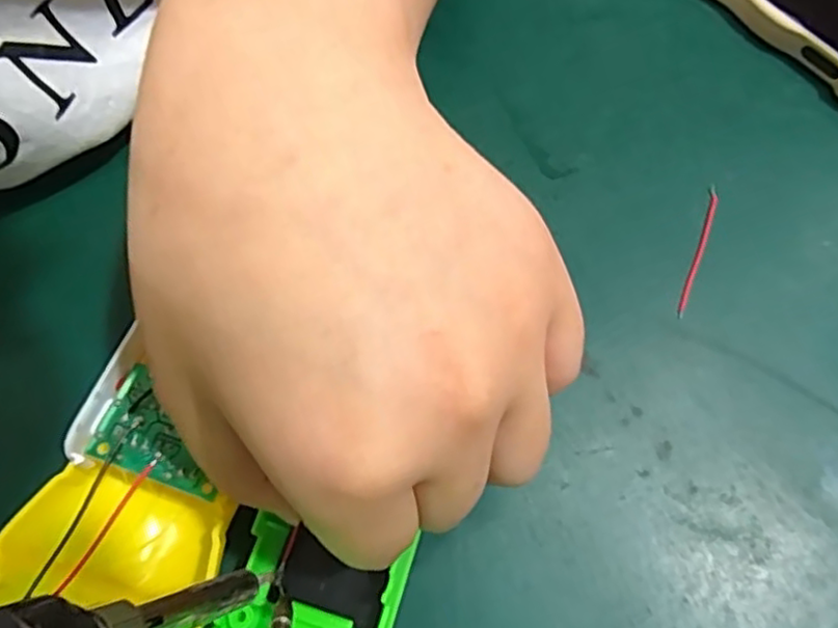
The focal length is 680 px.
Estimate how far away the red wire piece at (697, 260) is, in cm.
22.5
